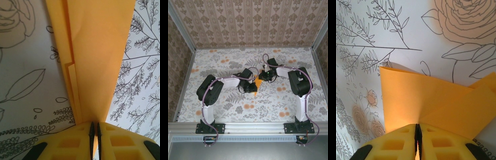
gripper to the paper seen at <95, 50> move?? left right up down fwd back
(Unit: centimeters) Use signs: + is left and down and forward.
[0.1, -5.6, 0.2]
